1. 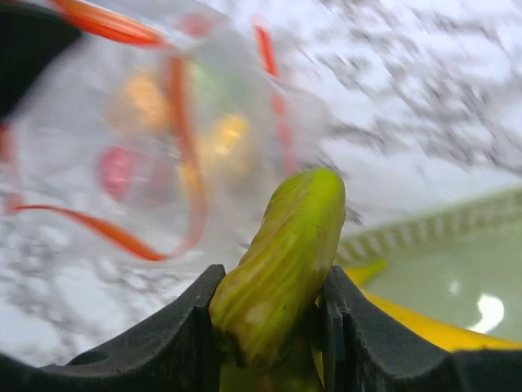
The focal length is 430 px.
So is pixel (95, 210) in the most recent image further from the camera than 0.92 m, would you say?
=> no
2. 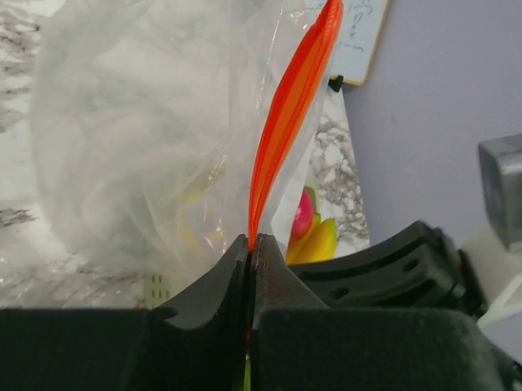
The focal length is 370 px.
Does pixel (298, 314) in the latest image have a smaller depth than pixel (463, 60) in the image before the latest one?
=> yes
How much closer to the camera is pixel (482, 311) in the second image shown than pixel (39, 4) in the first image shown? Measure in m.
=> 0.096 m
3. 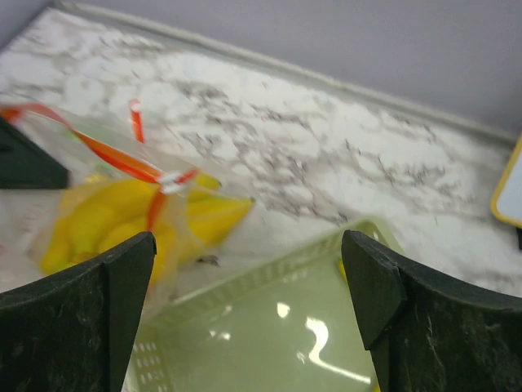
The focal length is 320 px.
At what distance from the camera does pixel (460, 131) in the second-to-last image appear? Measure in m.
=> around 0.628 m
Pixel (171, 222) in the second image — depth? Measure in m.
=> around 0.420 m
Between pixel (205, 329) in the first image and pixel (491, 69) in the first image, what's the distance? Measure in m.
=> around 0.461 m
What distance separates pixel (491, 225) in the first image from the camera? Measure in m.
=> around 0.388 m
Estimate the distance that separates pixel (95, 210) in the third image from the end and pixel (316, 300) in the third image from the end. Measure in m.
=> around 0.507 m
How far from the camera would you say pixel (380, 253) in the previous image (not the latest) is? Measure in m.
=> around 0.176 m
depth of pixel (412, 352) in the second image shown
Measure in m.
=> around 0.030 m
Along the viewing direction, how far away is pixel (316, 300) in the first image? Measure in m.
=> around 0.129 m
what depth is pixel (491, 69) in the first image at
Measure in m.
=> around 0.445 m
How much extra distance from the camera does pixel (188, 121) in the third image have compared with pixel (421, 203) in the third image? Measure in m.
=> around 0.068 m
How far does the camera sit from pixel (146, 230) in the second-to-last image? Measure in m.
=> around 0.408 m
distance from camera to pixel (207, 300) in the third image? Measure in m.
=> around 0.356 m
